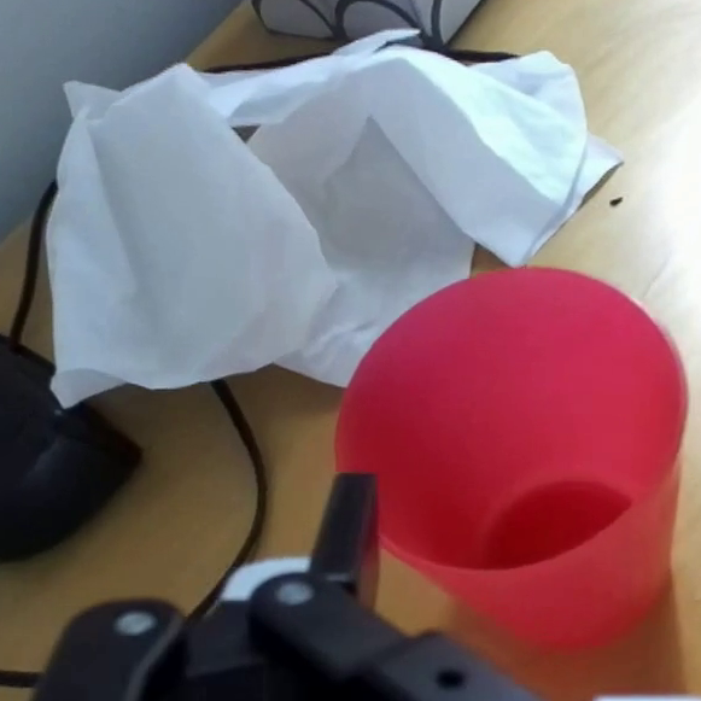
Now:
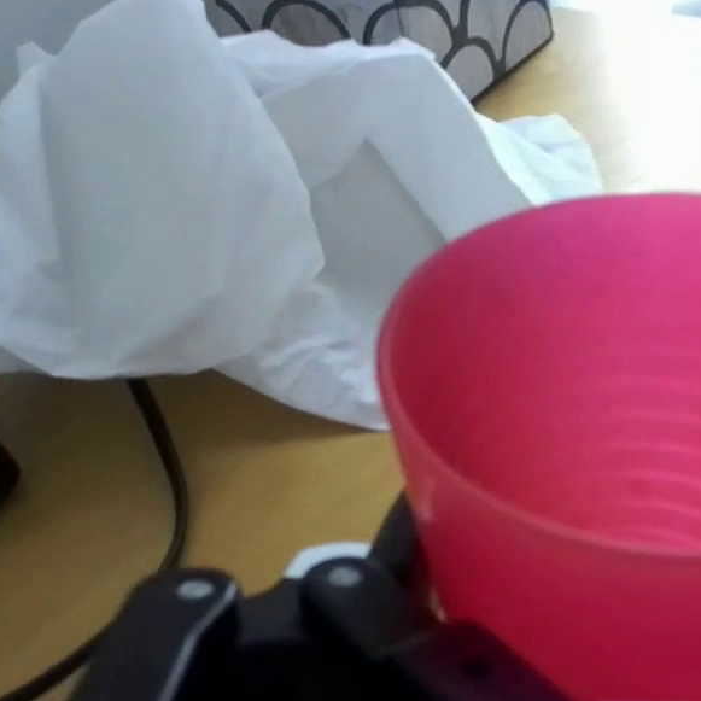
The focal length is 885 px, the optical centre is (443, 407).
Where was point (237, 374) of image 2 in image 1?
[288, 364]
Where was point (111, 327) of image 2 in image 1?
[185, 346]
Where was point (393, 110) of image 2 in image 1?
[386, 103]
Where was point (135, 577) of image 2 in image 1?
[236, 531]
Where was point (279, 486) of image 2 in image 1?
[330, 450]
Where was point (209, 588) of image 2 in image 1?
on the gripper
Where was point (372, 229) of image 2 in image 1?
[383, 204]
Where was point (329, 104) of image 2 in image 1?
[329, 113]
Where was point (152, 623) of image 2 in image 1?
on the gripper
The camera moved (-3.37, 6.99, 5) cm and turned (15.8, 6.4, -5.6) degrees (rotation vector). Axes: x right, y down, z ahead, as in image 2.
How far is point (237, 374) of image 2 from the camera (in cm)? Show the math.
Same point in image 1: (288, 364)
Lens distortion: small
Corrected for the turn = (288, 364) rotated by (-15.8, -6.4, 5.6) degrees = (171, 593)
Parallax in y = 593 - 374 = 219 px
Pixels from centre = 593 - 407 = 186 px
Depth = (focal length · move down - pixels from centre · move ahead) / parallax = (885 · 6.99 - 186 · 5) / 219 = (6186.15 - 930) / 219 = 5256.15 / 219 = 24.0 cm
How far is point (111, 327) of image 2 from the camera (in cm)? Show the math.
Same point in image 1: (185, 346)
Lens distortion: small
Corrected for the turn = (185, 346) rotated by (-15.8, -6.4, 5.6) degrees = (64, 563)
Parallax in y = 563 - 327 = 236 px
Pixels from centre = 563 - 407 = 156 px
Depth = (focal length · move down - pixels from centre · move ahead) / parallax = (885 · 6.99 - 156 · 5) / 236 = (6186.15 - 780) / 236 = 5406.15 / 236 = 22.9 cm
